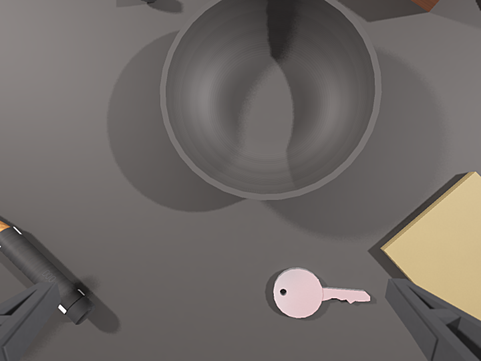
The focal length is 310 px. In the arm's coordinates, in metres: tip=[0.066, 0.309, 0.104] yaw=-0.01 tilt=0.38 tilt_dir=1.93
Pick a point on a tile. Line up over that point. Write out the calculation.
Tile: at (445, 247)
Spot straight below the gripper: (252, 233)
Offset right in the image ≈ 0.106 m
Offset up in the image ≈ -0.004 m
Image right, in the arm's axes = (cos(yaw), sin(yaw)) = (cos(-0.01), sin(-0.01)) = (1.000, -0.010)
Image up, in the arm's axes = (-sin(yaw), cos(yaw)) = (0.010, 1.000)
Move = offset right × image right + offset up × image up = 0.106 × (1.000, -0.010) + (-0.004) × (0.010, 1.000) = (0.106, -0.005) m
Target = tip + move = (0.066, 0.309) + (0.106, -0.005) = (0.172, 0.304) m
Length of the move = √(0.106² + (-0.005)²) = 0.106 m
Lined up to begin with (within 0.02 m)? 0.106 ≥ 0.02, so no
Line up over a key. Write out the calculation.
Key: at (308, 293)
Spot straight below the gripper: (252, 233)
Offset right in the image ≈ 0.032 m
Offset up in the image ≈ -0.033 m
Image right, in the arm's axes = (cos(yaw), sin(yaw)) = (cos(-0.01), sin(-0.01)) = (1.000, -0.010)
Image up, in the arm's axes = (-sin(yaw), cos(yaw)) = (0.010, 1.000)
Move = offset right × image right + offset up × image up = 0.032 × (1.000, -0.010) + (-0.033) × (0.010, 1.000) = (0.032, -0.033) m
Target = tip + move = (0.066, 0.309) + (0.032, -0.033) = (0.098, 0.276) m
Length of the move = √(0.032² + (-0.033)²) = 0.046 m
Lined up to begin with (within 0.02 m)? 0.046 ≥ 0.02, so no
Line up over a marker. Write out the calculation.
Marker: at (44, 273)
Spot straight below the gripper: (252, 233)
Offset right in the image ≈ -0.124 m
Offset up in the image ≈ -0.024 m
Image right, in the arm's axes = (cos(yaw), sin(yaw)) = (cos(-0.01), sin(-0.01)) = (1.000, -0.010)
Image up, in the arm's axes = (-sin(yaw), cos(yaw)) = (0.010, 1.000)
Move = offset right × image right + offset up × image up = -0.124 × (1.000, -0.010) + (-0.024) × (0.010, 1.000) = (-0.124, -0.023) m
Target = tip + move = (0.066, 0.309) + (-0.124, -0.023) = (-0.058, 0.286) m
Length of the move = √((-0.124)² + (-0.023)²) = 0.126 m
Lined up to begin with (within 0.02 m)? 0.126 ≥ 0.02, so no
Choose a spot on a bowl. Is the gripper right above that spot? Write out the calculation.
Bowl: at (270, 94)
Spot straight below the gripper: (252, 233)
Offset right in the image ≈ 0.010 m
Offset up in the image ≈ 0.082 m
Image right, in the arm's axes = (cos(yaw), sin(yaw)) = (cos(-0.01), sin(-0.01)) = (1.000, -0.010)
Image up, in the arm's axes = (-sin(yaw), cos(yaw)) = (0.010, 1.000)
Move = offset right × image right + offset up × image up = 0.010 × (1.000, -0.010) + 0.082 × (0.010, 1.000) = (0.011, 0.082) m
Target = tip + move = (0.066, 0.309) + (0.011, 0.082) = (0.077, 0.391) m
Length of the move = √(0.011² + 0.082²) = 0.083 m
Lined up (within 0.02 m)? 0.083 ≥ 0.02, so no
